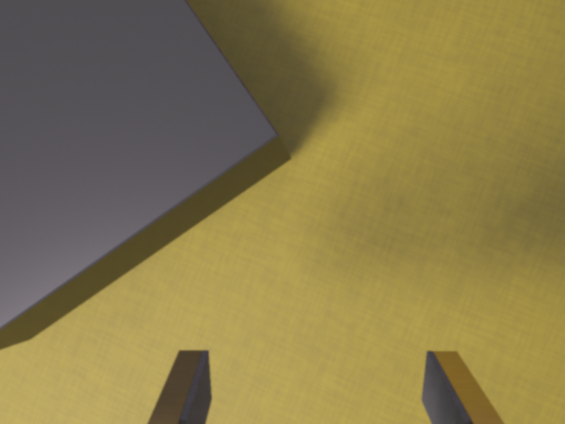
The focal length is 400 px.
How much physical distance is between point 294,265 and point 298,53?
124mm

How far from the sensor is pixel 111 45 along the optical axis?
0.621ft

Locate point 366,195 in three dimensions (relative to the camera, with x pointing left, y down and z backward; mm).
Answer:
(-47, -9, -227)

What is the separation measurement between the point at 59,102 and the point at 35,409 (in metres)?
0.184

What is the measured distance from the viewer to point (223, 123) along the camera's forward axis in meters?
0.180

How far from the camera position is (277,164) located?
22.3 cm

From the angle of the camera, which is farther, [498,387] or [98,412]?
[98,412]

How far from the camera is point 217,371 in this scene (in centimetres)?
23.1

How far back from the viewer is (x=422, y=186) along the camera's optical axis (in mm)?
223

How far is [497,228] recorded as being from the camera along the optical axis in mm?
217

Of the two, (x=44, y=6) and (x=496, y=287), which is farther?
(x=496, y=287)

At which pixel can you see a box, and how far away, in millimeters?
[92, 140], 188 millimeters

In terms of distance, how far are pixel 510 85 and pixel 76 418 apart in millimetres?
315

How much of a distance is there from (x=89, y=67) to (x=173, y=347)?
0.156m

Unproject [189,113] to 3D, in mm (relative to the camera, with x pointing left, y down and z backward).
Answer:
(42, -44, -182)

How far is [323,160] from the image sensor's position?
0.231 metres

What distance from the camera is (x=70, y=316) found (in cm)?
24.4
